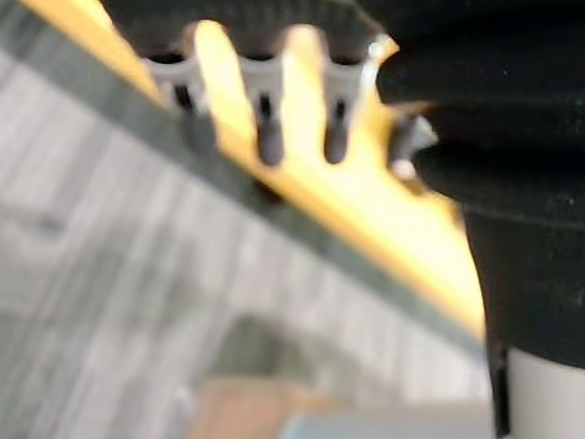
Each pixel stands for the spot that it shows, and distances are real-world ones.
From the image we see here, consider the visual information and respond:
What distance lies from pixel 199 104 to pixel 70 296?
16.51 inches

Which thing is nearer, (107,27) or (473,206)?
(473,206)

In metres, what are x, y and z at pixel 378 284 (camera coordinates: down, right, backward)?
(0.131, 0.173, -0.854)

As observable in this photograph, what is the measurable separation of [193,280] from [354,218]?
234 mm

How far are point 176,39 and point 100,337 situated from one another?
0.463m

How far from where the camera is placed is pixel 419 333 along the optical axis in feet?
2.977

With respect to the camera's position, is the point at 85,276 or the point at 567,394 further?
the point at 85,276

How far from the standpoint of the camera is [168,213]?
58.0 cm

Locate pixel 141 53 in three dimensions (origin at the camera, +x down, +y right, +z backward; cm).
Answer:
(-4.0, -3.7, -10.7)

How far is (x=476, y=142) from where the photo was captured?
63 mm

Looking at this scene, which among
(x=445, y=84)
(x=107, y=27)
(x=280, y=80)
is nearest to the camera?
(x=445, y=84)

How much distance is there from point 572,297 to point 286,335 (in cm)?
63.2

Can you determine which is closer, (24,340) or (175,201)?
(24,340)

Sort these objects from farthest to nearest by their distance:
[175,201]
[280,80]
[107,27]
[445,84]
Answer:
[175,201], [107,27], [280,80], [445,84]

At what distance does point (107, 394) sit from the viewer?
47.2 cm

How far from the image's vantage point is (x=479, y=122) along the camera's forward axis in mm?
61

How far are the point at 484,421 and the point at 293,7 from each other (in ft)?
1.034

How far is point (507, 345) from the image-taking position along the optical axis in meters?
0.077

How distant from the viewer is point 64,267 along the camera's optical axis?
1.567 feet

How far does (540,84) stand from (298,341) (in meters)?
0.674

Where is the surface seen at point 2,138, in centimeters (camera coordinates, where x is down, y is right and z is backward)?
(-8.7, -31.4, -47.0)

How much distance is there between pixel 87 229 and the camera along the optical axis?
0.504 m

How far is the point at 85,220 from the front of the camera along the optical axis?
0.507 meters
